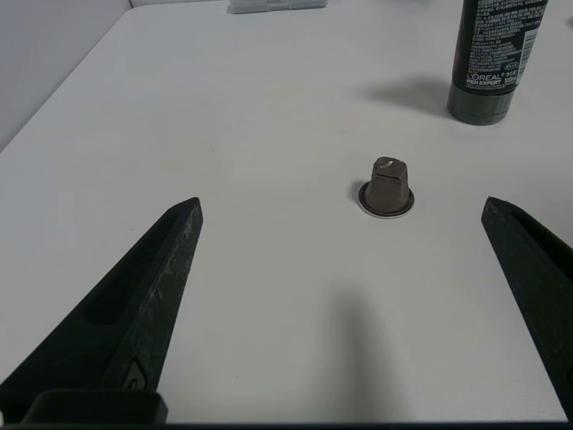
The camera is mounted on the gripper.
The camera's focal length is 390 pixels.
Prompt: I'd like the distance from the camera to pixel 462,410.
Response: That's 19.1 cm.

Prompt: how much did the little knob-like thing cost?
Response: can't tell from the photo

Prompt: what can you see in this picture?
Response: a dark l'oreal tube, a small dark knob-like piece with a round base, part of a pale object at the back, a white surface and two black gripper fingers

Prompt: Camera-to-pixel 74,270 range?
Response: I'd estimate 28.2 cm.

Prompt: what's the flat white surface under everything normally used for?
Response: putting things on

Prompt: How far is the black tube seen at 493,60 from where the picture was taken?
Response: Depth: 30.1 cm.

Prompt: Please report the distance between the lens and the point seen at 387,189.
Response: Its depth is about 27.1 cm.

